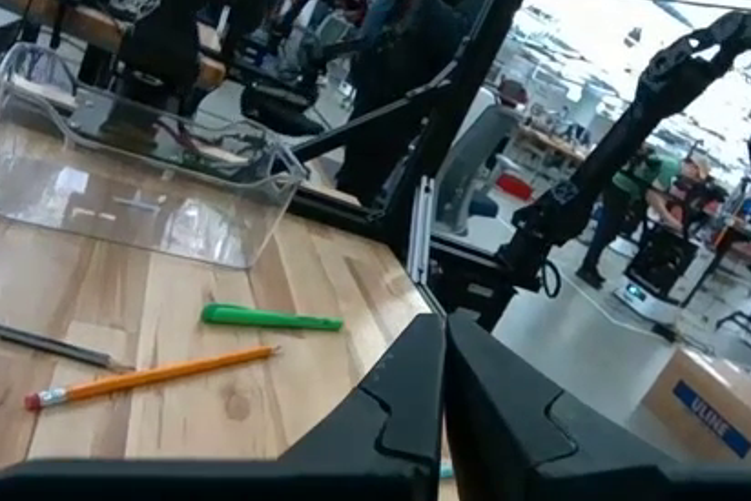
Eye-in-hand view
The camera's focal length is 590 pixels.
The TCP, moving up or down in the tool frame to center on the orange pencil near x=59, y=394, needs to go 0.13 m down.
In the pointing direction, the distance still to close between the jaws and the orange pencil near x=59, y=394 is 0.18 m.
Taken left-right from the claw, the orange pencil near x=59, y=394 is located 0.20 m left.
